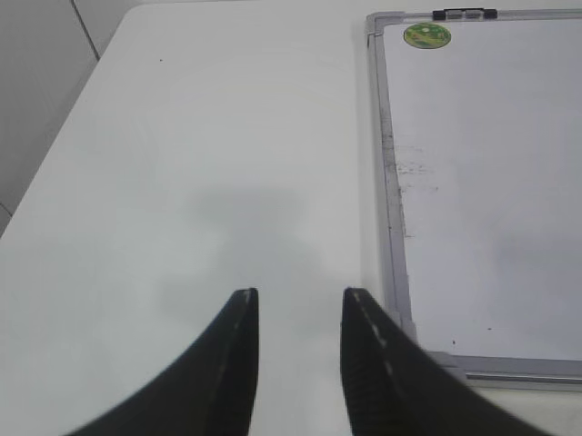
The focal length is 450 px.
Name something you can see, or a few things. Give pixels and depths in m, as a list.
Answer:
- bare table (209, 136): 0.466 m

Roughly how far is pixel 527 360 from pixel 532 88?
0.966 ft

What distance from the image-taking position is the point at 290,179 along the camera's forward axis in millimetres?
421

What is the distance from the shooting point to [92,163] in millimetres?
455

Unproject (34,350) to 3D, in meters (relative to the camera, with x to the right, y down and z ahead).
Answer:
(-0.190, 0.109, 0.334)

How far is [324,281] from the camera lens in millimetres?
352

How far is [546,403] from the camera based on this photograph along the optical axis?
0.287m

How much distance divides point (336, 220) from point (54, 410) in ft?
0.819

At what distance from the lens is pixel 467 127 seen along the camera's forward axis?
17.40 inches

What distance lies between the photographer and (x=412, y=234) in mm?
370

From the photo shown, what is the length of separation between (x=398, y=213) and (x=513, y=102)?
18.9 cm

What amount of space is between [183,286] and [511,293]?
0.250m

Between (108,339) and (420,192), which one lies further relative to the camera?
(420,192)

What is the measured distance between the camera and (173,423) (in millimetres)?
62

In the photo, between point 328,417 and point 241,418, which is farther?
point 328,417

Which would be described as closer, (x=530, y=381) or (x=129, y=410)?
(x=129, y=410)

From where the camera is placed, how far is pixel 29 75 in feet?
1.644

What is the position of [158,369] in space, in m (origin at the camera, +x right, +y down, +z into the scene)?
(-0.093, 0.117, 0.318)
